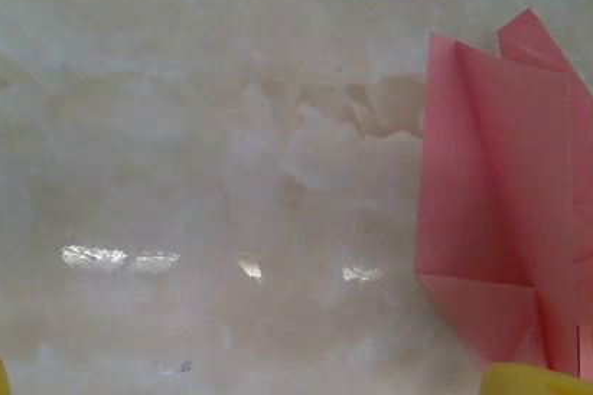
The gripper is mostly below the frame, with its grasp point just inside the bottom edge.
jaw tip to the plane near (524, 192) distance: 7.2 inches
